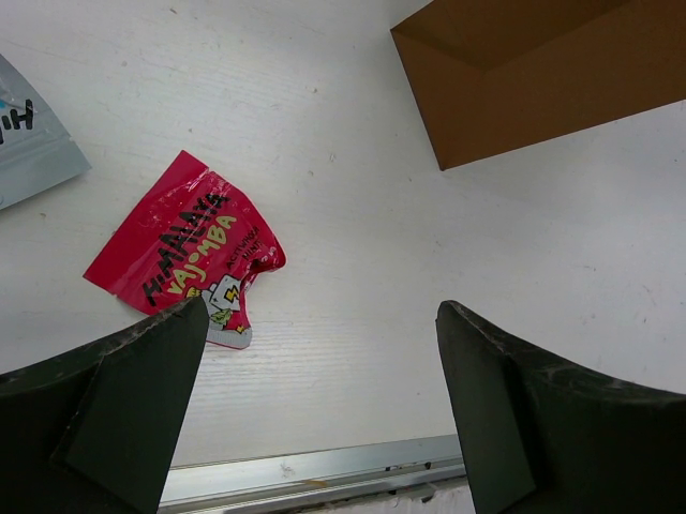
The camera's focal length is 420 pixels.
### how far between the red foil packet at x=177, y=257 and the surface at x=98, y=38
About 0.124 m, straight-line.

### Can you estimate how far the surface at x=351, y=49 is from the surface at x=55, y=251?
Straight line: 0.224 m.

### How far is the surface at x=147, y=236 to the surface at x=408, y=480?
About 0.268 m, straight-line.

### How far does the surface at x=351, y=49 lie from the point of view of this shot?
Looks like 0.291 m.

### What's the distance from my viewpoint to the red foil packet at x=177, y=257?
That's 0.233 m.

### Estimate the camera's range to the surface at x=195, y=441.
The depth is 0.252 m.

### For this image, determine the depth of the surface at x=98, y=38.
About 0.221 m from the camera.

